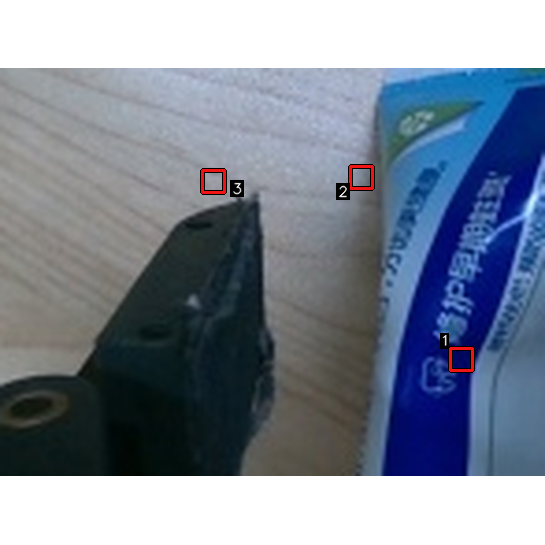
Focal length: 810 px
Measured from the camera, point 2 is one hundred thirty-five millimetres away.
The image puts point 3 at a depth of one hundred thirty-four millimetres.
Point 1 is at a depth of ninety-six millimetres.
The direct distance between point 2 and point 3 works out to twenty-five millimetres.
